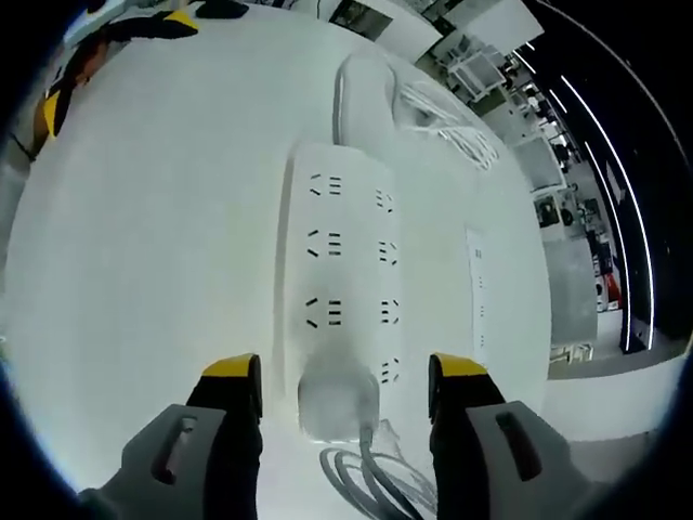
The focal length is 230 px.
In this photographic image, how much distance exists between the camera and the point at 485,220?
341 millimetres

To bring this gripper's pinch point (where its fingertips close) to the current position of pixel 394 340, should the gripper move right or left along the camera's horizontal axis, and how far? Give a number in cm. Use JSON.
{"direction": "right", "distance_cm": 2.6}

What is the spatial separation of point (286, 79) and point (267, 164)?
5.28 inches

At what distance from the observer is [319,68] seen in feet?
0.767

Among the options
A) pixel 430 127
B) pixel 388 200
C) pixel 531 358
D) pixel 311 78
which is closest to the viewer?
pixel 388 200

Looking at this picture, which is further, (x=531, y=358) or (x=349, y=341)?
(x=531, y=358)

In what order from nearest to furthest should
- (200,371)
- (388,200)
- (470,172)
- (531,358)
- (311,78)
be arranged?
(200,371)
(388,200)
(311,78)
(470,172)
(531,358)

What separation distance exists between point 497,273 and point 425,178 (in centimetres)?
21.1

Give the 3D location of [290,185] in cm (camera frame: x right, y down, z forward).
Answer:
(-4.5, -6.1, 18.1)

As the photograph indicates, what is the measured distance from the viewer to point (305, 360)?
13.2cm

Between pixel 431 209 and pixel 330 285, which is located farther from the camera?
pixel 431 209

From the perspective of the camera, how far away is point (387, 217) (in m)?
0.186

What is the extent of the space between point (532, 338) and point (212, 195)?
673 mm

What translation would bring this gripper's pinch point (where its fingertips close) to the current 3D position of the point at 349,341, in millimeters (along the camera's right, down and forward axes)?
(-9, -2, 14)

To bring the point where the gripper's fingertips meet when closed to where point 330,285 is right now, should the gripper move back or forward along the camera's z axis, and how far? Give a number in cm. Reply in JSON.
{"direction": "forward", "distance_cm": 2.1}

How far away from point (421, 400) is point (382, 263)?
6.17 inches

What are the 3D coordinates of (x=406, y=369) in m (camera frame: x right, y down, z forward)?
(0.059, 0.106, 0.196)

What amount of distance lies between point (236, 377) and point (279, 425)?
0.095 meters

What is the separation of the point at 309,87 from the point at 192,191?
18.7cm

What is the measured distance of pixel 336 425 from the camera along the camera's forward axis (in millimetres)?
82

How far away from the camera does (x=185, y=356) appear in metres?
0.116

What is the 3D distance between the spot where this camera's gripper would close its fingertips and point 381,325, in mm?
34

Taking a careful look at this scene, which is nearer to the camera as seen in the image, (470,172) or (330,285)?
(330,285)

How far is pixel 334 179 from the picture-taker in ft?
0.563

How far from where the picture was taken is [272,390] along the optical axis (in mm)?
140

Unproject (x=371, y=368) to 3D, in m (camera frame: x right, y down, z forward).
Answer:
(0.018, 0.075, 0.144)

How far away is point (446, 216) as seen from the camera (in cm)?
27.6
